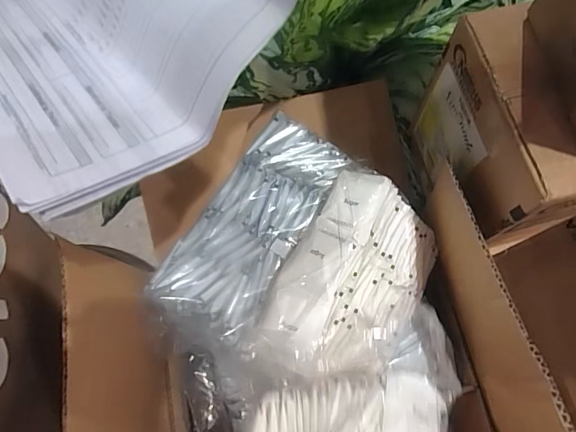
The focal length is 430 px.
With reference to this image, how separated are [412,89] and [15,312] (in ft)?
1.28

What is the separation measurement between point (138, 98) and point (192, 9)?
0.165 ft

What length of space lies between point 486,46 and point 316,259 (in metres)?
0.19

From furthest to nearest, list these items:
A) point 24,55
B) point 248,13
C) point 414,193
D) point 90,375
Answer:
point 414,193 → point 90,375 → point 24,55 → point 248,13

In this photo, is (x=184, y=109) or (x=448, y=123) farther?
(x=448, y=123)

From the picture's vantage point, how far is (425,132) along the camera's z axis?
1.230ft

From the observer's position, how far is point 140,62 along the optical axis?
22.4 cm

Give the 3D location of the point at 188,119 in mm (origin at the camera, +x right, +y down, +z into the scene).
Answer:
(-46, -45, 206)

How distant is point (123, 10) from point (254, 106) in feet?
0.71

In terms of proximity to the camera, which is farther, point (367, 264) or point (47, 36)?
point (367, 264)

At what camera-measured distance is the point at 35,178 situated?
0.18m

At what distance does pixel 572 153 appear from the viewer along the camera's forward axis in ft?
0.78

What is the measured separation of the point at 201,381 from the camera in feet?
1.33

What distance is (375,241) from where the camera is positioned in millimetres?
349

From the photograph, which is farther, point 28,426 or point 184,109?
point 28,426

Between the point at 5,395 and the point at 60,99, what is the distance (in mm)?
192

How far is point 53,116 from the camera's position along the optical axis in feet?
0.69

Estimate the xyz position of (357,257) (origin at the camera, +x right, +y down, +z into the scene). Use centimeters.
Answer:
(5.5, 3.3, 33.8)

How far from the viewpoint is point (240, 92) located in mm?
465

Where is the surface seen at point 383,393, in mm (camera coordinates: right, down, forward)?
(61, 113, 269)

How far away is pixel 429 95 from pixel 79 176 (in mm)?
276

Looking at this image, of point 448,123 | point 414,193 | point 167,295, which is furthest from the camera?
point 414,193

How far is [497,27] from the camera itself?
0.26 metres
